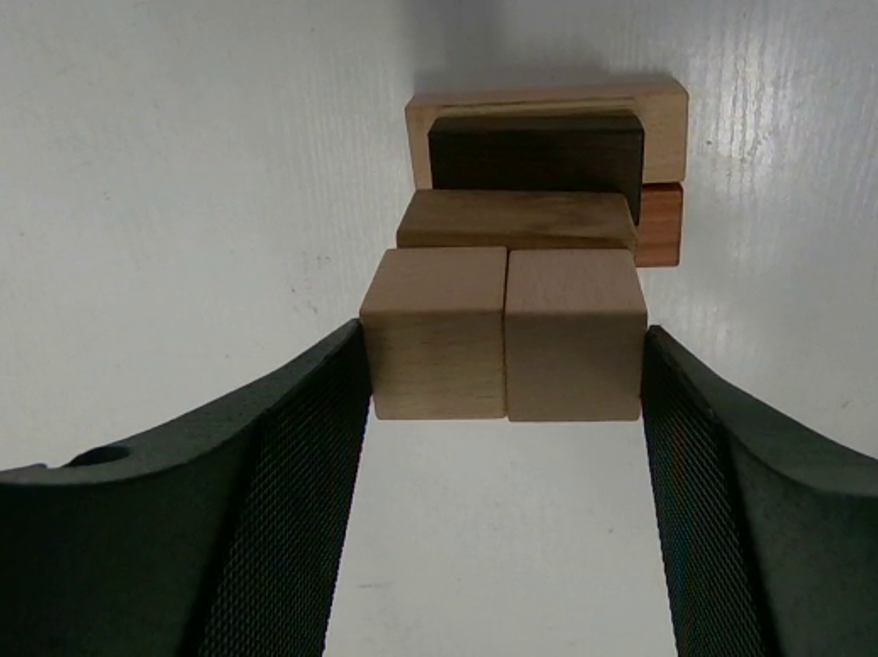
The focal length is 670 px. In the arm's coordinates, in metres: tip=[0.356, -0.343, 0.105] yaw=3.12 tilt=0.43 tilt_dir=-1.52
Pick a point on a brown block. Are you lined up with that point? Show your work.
Brown block: pixel (575, 302)
Where the gripper would land: (506, 333)
Error right in the image ≈ 0.015 m
Error up in the image ≈ 0.012 m
Image right, in the arm's axes = (cos(yaw), sin(yaw)) = (cos(3.12), sin(3.12)) = (-1.000, 0.022)
Image up, in the arm's axes = (-sin(yaw), cos(yaw)) = (-0.022, -1.000)
Move = error right × image right + error up × image up = 0.015 × (-1.000, 0.022) + 0.012 × (-0.022, -1.000) = (-0.015, -0.012) m
Target = tip + move = (0.356, -0.343) + (-0.015, -0.012) = (0.341, -0.355) m
Length of the move = √((-0.015)² + (-0.012)²) = 0.019 m
Lined up (within 0.02 m)? 0.019 < 0.02, so yes
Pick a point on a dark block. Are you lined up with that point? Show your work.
Dark block: pixel (489, 153)
Where the gripper would land: (506, 333)
Error right in the image ≈ -0.009 m
Error up in the image ≈ 0.027 m
Image right, in the arm's axes = (cos(yaw), sin(yaw)) = (cos(3.12), sin(3.12)) = (-1.000, 0.022)
Image up, in the arm's axes = (-sin(yaw), cos(yaw)) = (-0.022, -1.000)
Move = error right × image right + error up × image up = -0.009 × (-1.000, 0.022) + 0.027 × (-0.022, -1.000) = (0.008, -0.027) m
Target = tip + move = (0.356, -0.343) + (0.008, -0.027) = (0.364, -0.370) m
Length of the move = √(0.008² + (-0.027)²) = 0.028 m
Lined up (within 0.02 m)? 0.028 ≥ 0.02, so no
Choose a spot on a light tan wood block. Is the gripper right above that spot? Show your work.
Light tan wood block: pixel (436, 300)
Where the gripper would land: (506, 333)
Error right in the image ≈ -0.013 m
Error up in the image ≈ 0.013 m
Image right, in the arm's axes = (cos(yaw), sin(yaw)) = (cos(3.12), sin(3.12)) = (-1.000, 0.022)
Image up, in the arm's axes = (-sin(yaw), cos(yaw)) = (-0.022, -1.000)
Move = error right × image right + error up × image up = -0.013 × (-1.000, 0.022) + 0.013 × (-0.022, -1.000) = (0.013, -0.013) m
Target = tip + move = (0.356, -0.343) + (0.013, -0.013) = (0.369, -0.356) m
Length of the move = √(0.013² + (-0.013)²) = 0.018 m
Lined up (within 0.02 m)? 0.018 < 0.02, so yes
